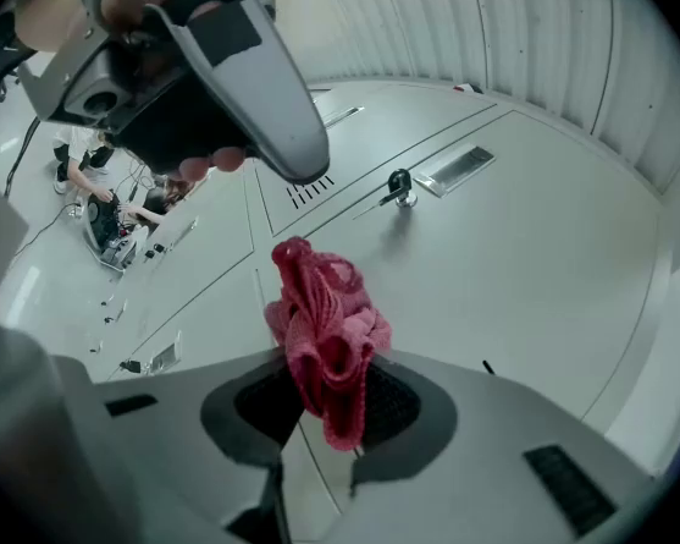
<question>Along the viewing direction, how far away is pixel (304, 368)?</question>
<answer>77 millimeters</answer>
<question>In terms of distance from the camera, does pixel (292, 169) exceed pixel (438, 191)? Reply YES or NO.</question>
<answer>NO</answer>
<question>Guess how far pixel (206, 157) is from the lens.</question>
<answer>67 millimeters</answer>
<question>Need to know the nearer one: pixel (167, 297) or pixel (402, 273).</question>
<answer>pixel (402, 273)</answer>
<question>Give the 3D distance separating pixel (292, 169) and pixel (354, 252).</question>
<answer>105 millimeters</answer>
